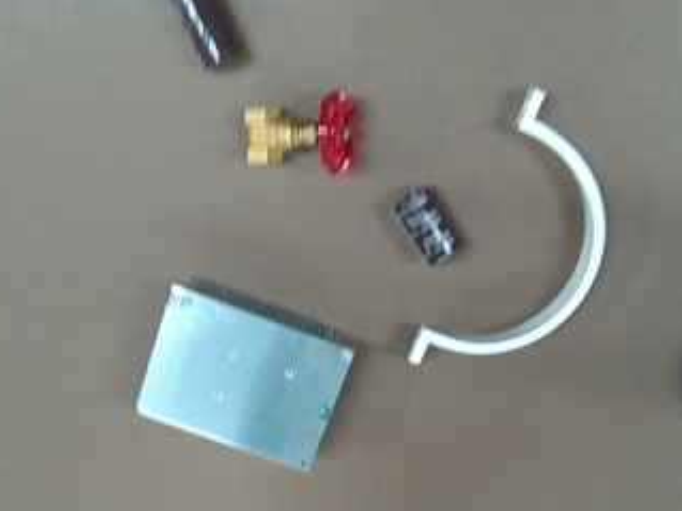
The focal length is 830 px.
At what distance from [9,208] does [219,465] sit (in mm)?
240

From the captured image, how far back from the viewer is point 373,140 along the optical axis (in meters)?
0.56

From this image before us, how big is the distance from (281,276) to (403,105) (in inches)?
5.68

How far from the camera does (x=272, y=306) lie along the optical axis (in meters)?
0.59

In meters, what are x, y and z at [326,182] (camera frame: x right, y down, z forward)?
(-0.010, -0.048, 0.573)

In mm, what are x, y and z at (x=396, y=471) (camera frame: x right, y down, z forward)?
(42, 164, 616)

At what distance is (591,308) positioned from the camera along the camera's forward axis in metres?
0.58

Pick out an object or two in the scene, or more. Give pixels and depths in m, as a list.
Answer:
- electrolytic capacitor [202, 13]: 0.531 m

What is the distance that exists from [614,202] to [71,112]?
0.37 metres

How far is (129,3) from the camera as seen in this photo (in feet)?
1.82

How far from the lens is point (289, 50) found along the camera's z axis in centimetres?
55.6

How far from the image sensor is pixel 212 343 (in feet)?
1.84

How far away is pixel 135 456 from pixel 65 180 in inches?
8.35

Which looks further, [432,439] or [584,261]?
[432,439]

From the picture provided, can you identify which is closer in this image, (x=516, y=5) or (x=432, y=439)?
(x=516, y=5)

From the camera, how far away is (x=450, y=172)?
56.6 centimetres

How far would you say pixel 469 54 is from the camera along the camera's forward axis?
21.61 inches
